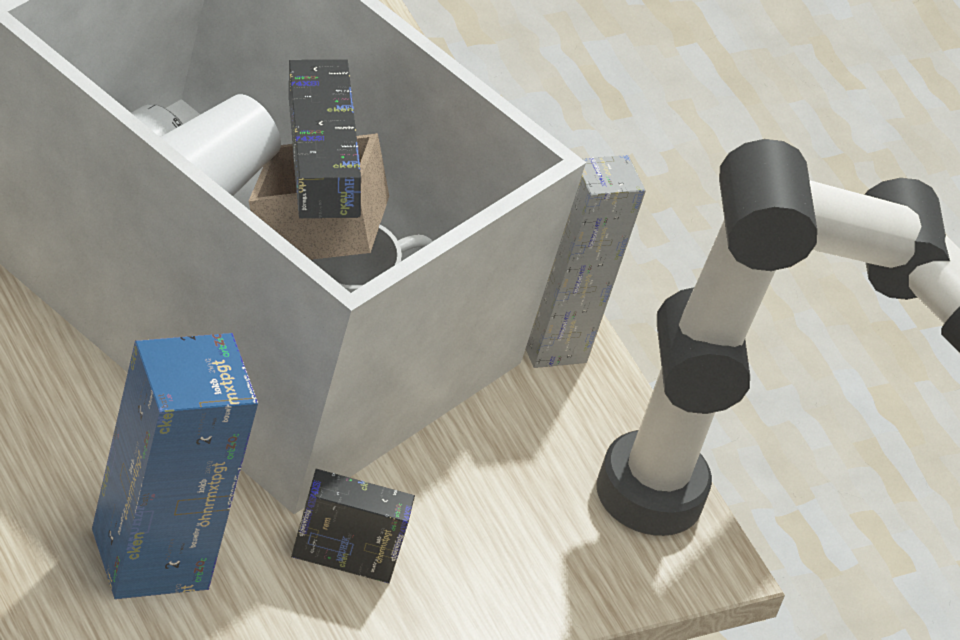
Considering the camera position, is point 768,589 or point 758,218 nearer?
point 758,218

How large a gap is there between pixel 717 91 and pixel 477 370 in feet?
5.454

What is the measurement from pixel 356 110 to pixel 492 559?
38.1 cm

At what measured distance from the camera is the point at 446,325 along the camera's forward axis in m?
3.080

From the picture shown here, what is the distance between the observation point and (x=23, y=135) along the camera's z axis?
3.101 metres

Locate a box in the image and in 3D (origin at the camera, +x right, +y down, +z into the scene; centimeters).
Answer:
(353,526), at (-9.2, 15.0, 301.7)

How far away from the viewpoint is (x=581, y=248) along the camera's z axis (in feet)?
10.343

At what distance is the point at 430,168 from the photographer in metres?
3.195

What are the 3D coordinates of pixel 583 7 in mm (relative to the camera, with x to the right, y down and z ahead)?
(121, -365, 4847)

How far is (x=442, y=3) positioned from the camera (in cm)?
479.7

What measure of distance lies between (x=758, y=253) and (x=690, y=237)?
1672mm

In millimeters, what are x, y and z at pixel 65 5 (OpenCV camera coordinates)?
(-313, -237, 3128)

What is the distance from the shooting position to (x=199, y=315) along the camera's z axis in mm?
3052

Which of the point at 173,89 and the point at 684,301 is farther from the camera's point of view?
the point at 173,89

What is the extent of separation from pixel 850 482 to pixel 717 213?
40.5 centimetres

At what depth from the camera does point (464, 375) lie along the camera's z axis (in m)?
3.169

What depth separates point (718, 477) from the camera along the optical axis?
4360 mm

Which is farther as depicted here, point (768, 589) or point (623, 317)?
point (623, 317)
